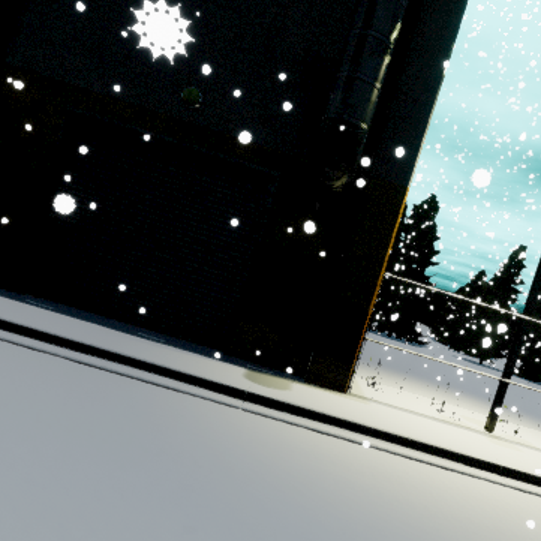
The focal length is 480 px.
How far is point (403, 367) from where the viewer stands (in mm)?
21062

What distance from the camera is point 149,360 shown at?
8.89 meters

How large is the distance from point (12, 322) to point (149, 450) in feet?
15.5

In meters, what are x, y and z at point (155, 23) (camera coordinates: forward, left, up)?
(1.64, 0.35, 0.76)

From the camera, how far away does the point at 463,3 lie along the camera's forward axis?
10.9m

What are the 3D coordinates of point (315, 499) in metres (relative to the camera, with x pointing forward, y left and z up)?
(5.48, -0.56, -2.77)

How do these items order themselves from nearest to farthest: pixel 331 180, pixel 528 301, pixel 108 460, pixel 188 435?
pixel 108 460, pixel 188 435, pixel 331 180, pixel 528 301

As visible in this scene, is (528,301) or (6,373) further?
(528,301)

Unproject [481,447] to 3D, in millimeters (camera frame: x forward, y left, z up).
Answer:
(9255, -4432, -3714)

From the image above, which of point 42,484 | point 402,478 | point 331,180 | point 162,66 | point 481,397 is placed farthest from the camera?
point 481,397

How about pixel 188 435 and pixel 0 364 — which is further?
pixel 0 364

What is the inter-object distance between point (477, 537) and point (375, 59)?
8.42 meters

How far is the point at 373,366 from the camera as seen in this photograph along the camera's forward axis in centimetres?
1854

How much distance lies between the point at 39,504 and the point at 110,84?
10.1m

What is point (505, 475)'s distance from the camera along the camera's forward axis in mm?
8276

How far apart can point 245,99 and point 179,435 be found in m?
8.11

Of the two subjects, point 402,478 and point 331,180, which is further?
point 331,180

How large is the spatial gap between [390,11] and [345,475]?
8499 millimetres

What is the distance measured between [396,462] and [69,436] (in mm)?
5061

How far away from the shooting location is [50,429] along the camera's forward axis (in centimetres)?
564

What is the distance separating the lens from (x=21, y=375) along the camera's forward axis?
7199 millimetres

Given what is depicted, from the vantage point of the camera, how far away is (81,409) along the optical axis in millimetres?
6464

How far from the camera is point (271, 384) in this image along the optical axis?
9.78m
